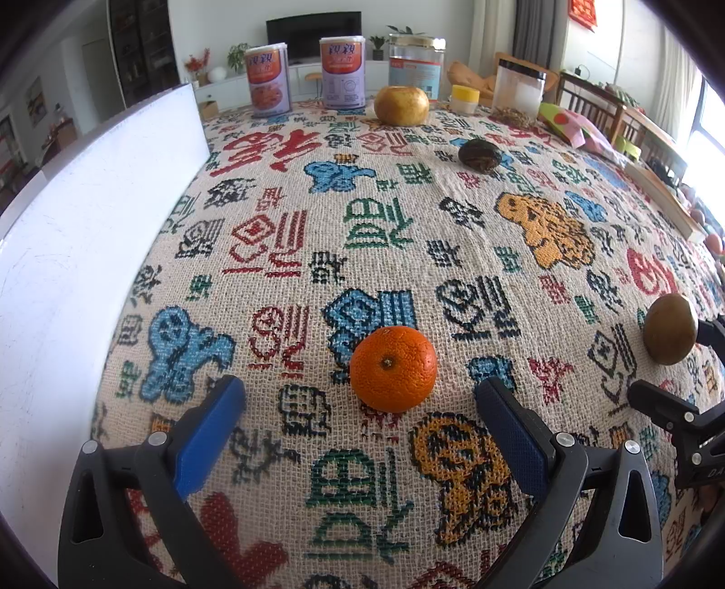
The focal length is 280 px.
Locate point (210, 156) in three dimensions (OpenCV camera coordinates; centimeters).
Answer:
(-17.4, -16.9, 26.4)

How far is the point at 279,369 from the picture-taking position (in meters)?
0.118

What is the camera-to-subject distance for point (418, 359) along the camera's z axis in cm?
9.4

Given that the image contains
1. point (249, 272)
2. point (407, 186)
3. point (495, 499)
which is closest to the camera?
point (495, 499)

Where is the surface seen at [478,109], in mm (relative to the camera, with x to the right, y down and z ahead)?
(217, -347, 389)

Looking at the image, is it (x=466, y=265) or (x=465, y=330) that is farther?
(x=466, y=265)

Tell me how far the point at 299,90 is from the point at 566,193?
2662 mm

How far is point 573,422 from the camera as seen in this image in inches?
3.72

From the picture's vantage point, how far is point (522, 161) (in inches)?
9.99

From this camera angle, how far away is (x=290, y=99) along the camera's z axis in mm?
344

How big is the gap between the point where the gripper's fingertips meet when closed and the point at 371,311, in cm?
3.0

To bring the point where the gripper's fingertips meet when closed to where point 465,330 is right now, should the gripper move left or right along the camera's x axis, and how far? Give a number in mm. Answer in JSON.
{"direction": "right", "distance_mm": 52}

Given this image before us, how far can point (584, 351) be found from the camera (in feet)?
0.381

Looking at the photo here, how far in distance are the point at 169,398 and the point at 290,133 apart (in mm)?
304

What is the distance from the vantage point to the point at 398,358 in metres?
0.094

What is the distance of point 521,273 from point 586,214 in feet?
0.487

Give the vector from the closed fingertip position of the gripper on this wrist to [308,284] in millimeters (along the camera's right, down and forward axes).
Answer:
(-26, -43, 16)

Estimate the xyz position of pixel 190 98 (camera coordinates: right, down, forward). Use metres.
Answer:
(-0.173, -0.206, 0.191)

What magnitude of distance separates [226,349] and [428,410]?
96 mm

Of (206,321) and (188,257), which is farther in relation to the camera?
(188,257)

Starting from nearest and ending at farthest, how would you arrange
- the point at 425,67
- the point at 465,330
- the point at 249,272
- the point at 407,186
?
the point at 465,330, the point at 249,272, the point at 407,186, the point at 425,67

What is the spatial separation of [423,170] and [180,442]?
244 mm

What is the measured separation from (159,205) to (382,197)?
0.596 feet

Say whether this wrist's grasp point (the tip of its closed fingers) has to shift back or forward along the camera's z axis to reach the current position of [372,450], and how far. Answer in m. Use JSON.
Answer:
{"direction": "back", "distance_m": 0.033}

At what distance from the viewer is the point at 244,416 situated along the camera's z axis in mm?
104

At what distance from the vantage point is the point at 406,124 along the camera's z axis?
287mm

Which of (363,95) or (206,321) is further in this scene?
(363,95)
